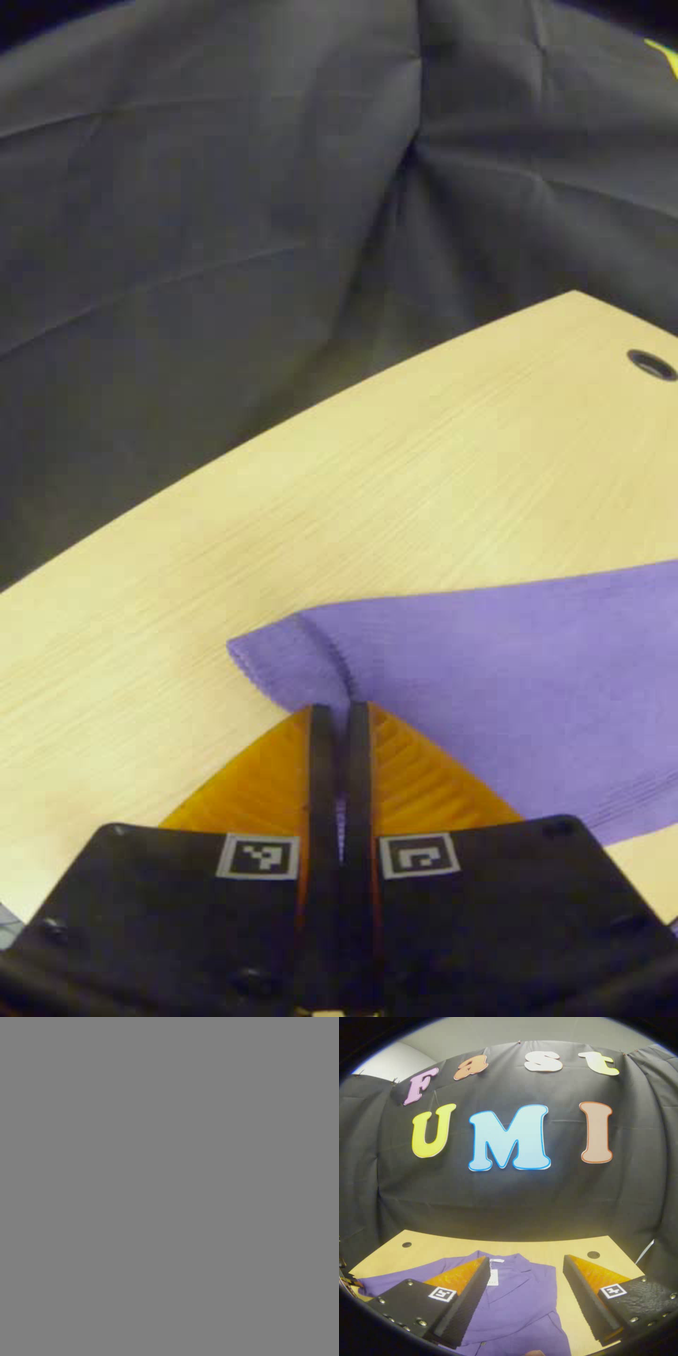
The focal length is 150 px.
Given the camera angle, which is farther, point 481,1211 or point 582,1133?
point 481,1211

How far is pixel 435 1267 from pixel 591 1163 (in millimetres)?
752

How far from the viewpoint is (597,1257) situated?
0.441m

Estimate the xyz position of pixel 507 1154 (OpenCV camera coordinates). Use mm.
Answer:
(-8, -143, 578)

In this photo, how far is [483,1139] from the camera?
22.98 inches

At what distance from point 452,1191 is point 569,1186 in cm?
50.5

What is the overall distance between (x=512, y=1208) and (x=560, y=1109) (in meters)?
0.509

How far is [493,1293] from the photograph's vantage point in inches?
12.69

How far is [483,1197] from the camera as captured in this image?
632 millimetres

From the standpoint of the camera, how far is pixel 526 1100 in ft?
1.751

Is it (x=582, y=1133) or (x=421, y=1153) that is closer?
(x=582, y=1133)

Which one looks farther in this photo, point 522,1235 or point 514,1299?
point 522,1235

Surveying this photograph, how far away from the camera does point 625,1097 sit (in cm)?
43.4

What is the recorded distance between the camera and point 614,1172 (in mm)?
538

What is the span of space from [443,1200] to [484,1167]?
0.892 feet

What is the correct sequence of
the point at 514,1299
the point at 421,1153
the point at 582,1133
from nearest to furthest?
the point at 514,1299 < the point at 582,1133 < the point at 421,1153

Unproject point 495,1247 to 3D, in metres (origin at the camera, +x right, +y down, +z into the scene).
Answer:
(-0.061, 0.291, 0.591)

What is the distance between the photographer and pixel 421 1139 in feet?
2.070

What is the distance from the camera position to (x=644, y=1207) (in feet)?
1.557

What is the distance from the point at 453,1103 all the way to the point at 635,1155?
0.886 metres

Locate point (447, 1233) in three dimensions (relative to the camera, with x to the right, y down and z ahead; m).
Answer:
(-0.321, 0.268, 0.701)

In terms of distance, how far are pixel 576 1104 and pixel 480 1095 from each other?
427 mm

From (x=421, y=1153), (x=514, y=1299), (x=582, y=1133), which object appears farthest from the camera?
(x=421, y=1153)
